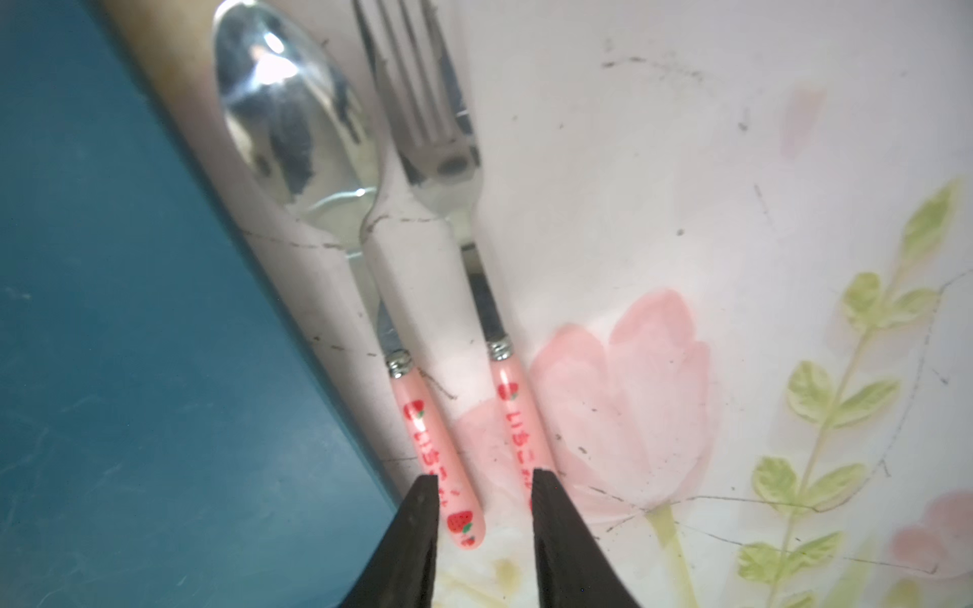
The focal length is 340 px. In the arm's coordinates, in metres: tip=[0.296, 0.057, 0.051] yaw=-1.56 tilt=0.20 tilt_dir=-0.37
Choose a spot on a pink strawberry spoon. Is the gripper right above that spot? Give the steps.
Pink strawberry spoon: pixel (426, 431)
Going straight down, the gripper lands at: (475, 410)
Offset right in the picture ≈ -0.018 m
Offset up in the picture ≈ -0.001 m
Picture right, in the arm's axes = (cos(yaw), sin(yaw)) = (cos(-1.56), sin(-1.56)) = (0.011, -1.000)
Picture up, in the arm's axes = (-sin(yaw), cos(yaw)) = (1.000, 0.011)
Move = offset right · picture right + offset up · picture up = -0.018 · (0.011, -1.000) + (-0.001) · (1.000, 0.011) = (-0.001, 0.018) m
Goal = tip + move = (0.296, 0.057) + (-0.001, 0.018) = (0.295, 0.075) m
Distance to move = √((-0.001)² + 0.018²) = 0.018 m
Lined up (within 0.02 m)? 0.018 < 0.02, so yes
